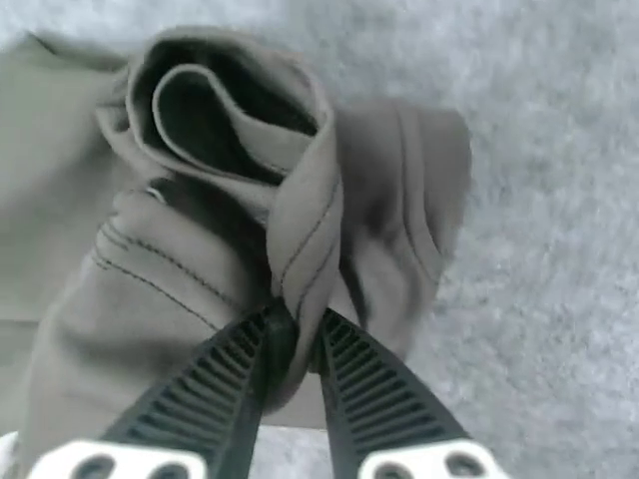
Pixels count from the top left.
<question>The spot at [67, 130] is less than 4in from camera, true? Write 1 for yes and 0 for no.</question>
<answer>0</answer>
<question>Judging from the image, how far is the spot at [510, 211] from the spot at [398, 457]?</question>
<answer>5.2in</answer>
<question>How far away from the viewer does the spot at [445, 209] sit?</question>
<answer>6.6in</answer>
<question>Give me the depth of the spot at [22, 221].</question>
<answer>6.5in</answer>
<question>the spot at [333, 19] vs the spot at [547, 431], which is further away</question>
<answer>the spot at [547, 431]</answer>
<question>The spot at [398, 457] — depth?</question>
<answer>2.9in</answer>
<question>Find the distance between the spot at [333, 19] and the spot at [22, 221].</question>
<answer>5.4in</answer>
